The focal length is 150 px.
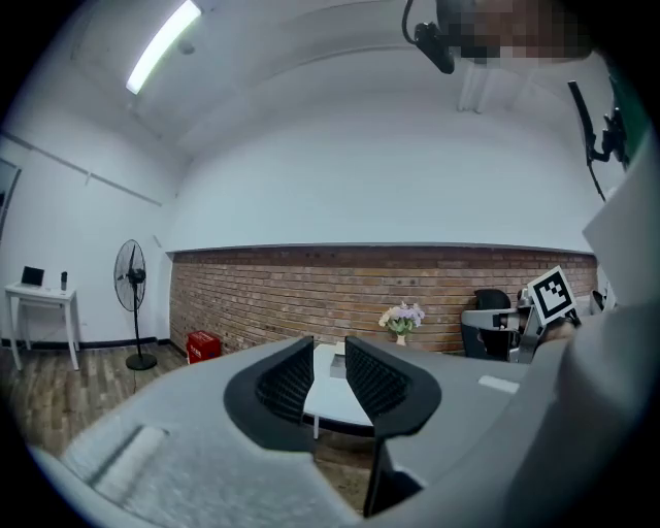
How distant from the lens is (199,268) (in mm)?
1540

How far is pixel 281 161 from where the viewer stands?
120.5 cm

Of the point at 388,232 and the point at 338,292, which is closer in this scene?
the point at 388,232

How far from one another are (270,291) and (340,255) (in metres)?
0.631

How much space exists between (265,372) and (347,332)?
1.019 m

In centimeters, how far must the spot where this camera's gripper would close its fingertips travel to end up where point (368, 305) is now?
92.8

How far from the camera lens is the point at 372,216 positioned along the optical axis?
0.910 meters

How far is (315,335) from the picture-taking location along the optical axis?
3.390ft

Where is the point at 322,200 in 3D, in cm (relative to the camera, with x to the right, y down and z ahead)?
(-4.9, -42.3, 102.3)

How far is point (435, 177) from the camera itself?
831mm

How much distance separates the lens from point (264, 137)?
136.3 centimetres

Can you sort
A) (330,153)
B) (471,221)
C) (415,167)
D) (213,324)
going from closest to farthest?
(471,221)
(415,167)
(330,153)
(213,324)

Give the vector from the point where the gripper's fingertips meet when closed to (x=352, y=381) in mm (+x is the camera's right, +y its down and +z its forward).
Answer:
(9, 36, -11)

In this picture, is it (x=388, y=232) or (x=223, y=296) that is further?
(x=223, y=296)

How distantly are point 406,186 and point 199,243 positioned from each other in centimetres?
197.3

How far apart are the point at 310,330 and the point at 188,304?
1.715 meters

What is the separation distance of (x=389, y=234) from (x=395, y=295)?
0.389 meters

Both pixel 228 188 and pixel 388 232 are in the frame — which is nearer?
pixel 388 232

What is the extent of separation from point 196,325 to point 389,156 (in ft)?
8.335

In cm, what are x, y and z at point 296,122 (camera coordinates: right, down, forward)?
(-34.0, -145.3, 126.9)

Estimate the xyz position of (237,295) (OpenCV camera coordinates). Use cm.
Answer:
(-84.1, 30.8, 129.1)

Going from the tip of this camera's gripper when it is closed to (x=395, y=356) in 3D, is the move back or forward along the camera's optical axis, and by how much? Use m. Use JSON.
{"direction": "back", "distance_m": 0.036}

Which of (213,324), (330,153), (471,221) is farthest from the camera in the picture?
(213,324)

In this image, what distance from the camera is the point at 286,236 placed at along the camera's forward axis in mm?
1058

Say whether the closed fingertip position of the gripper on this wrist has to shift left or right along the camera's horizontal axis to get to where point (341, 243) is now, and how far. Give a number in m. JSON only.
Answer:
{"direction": "right", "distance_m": 0.072}

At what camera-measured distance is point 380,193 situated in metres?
0.919

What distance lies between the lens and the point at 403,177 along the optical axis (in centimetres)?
89.1
